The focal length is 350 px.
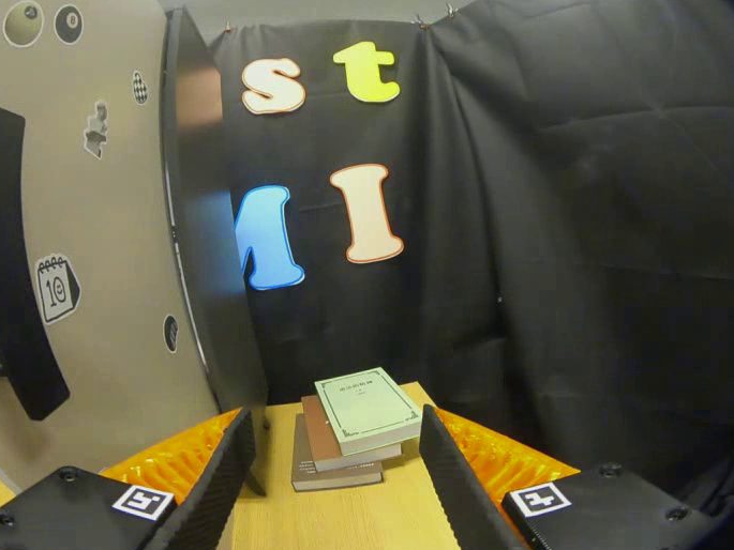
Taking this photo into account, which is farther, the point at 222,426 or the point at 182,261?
the point at 182,261

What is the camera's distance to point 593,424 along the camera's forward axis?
589 mm

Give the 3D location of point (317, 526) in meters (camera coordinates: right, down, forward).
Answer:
(-0.062, 0.441, 0.387)

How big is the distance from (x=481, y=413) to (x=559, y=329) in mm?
384

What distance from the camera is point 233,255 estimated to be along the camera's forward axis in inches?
23.76

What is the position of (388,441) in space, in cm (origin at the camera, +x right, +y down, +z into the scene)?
(4.3, 32.2, 52.2)

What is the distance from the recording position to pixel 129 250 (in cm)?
22.4

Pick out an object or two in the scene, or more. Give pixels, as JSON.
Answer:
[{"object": "open door", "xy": [76, 231]}]

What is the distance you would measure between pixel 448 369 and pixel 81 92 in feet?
3.324

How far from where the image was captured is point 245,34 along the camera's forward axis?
75.0 centimetres

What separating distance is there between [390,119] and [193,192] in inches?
27.08

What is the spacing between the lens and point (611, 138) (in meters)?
0.504

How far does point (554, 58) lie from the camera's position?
0.546 m

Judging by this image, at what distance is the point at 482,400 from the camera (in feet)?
2.892

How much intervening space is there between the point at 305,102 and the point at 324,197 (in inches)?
12.67

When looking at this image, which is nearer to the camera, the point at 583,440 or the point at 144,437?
the point at 144,437

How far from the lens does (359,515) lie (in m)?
0.414
